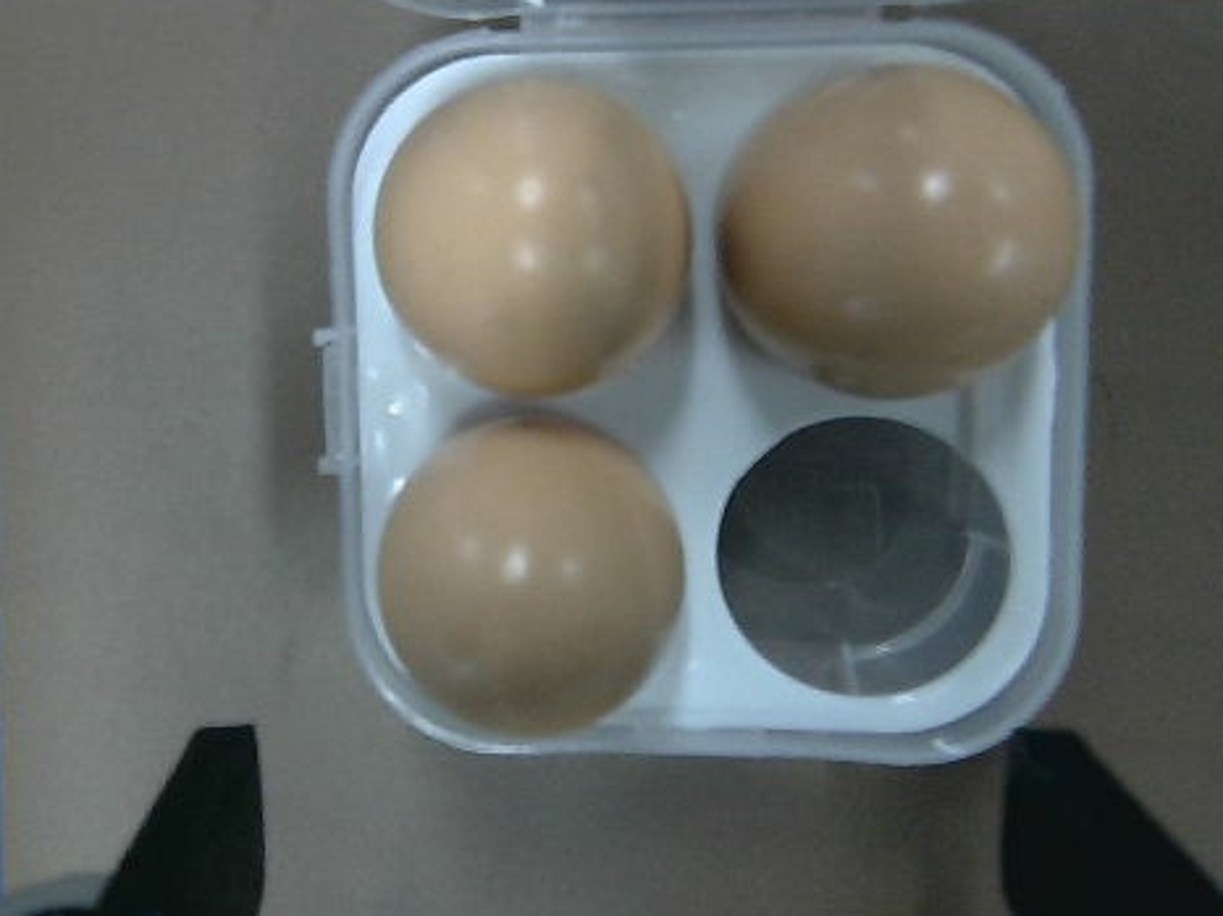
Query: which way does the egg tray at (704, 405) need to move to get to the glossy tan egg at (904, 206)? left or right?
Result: right
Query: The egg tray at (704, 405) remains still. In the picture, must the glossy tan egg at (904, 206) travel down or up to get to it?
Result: down
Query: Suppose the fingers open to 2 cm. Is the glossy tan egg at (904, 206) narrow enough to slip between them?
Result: nope
